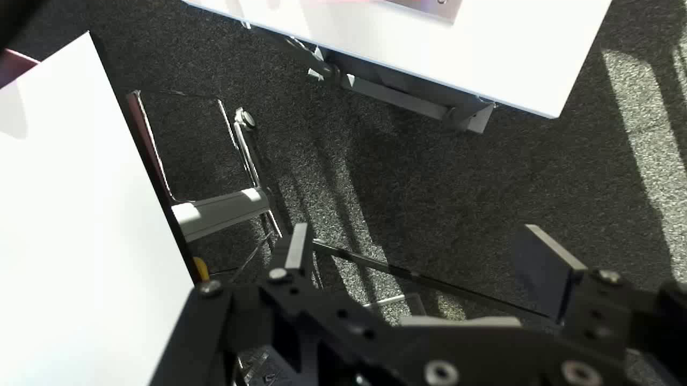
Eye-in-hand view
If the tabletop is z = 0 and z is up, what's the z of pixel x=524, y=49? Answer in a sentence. Relative to the tabletop, the height of pixel x=524, y=49 is 0in.
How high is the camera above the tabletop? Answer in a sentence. The camera is 22in above the tabletop.
